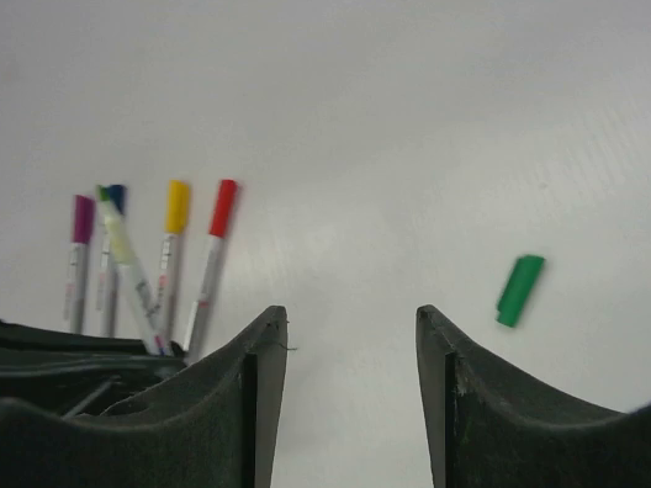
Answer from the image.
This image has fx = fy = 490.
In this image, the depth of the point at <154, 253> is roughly 381 mm.
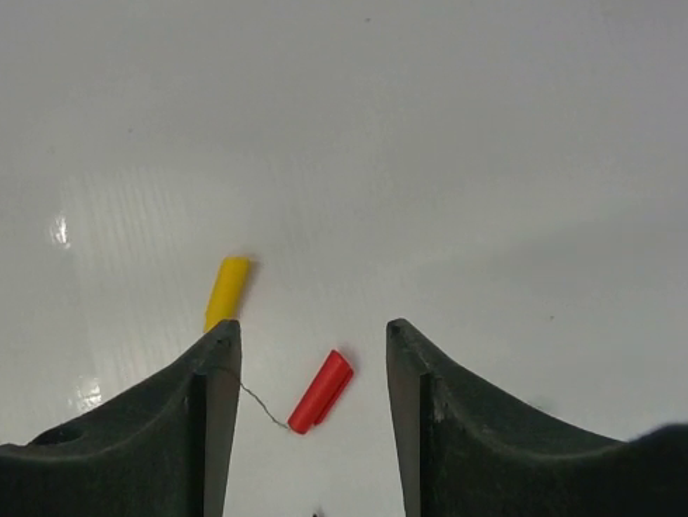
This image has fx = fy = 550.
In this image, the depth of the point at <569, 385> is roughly 246 mm.
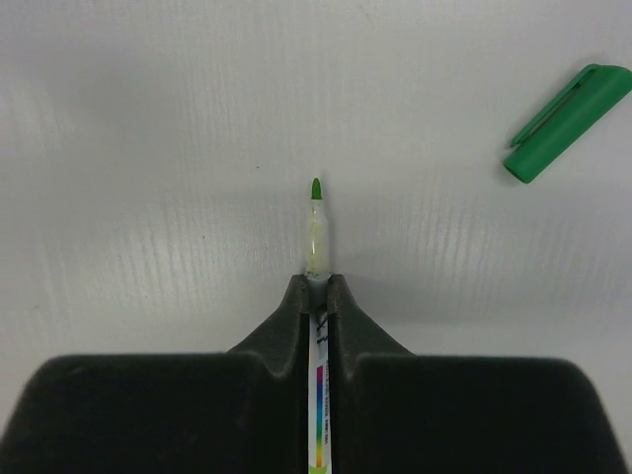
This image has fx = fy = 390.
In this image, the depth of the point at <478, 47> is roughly 120 mm.
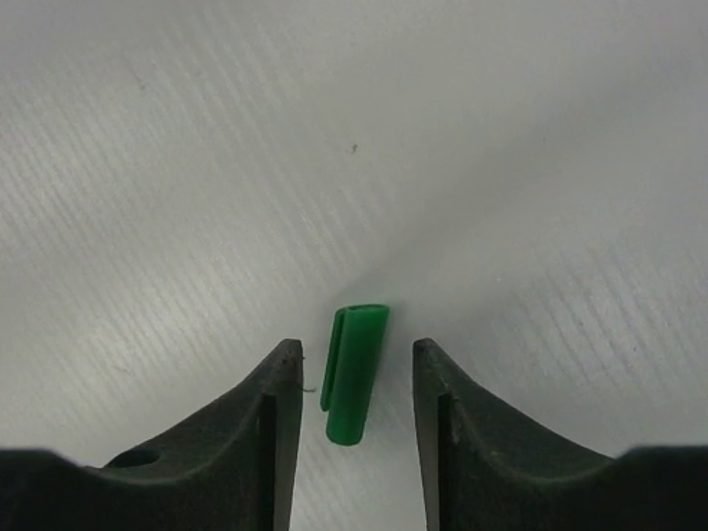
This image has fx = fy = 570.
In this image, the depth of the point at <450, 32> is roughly 146 mm.
